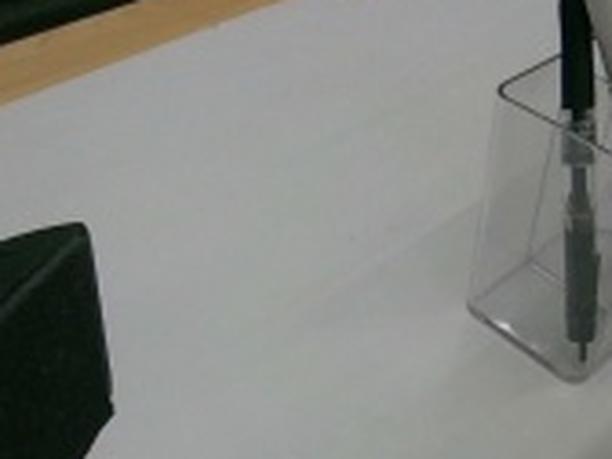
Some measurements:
The estimated depth of the surface at (245, 253) from the camera is 14 inches.
Between the surface at (333, 296) and the surface at (362, 92), the one that comes first in depth is the surface at (333, 296).
By my estimate, the surface at (606, 428) is 11 inches from the camera.
The estimated distance from the surface at (198, 264) to the surface at (362, 92) is 6 inches.
By my estimate, the surface at (384, 132) is 17 inches from the camera.
As for the surface at (511, 311) and the surface at (198, 264), the farther away is the surface at (198, 264).
A straight line from the surface at (245, 253) to the surface at (606, 428) would be 7 inches long.
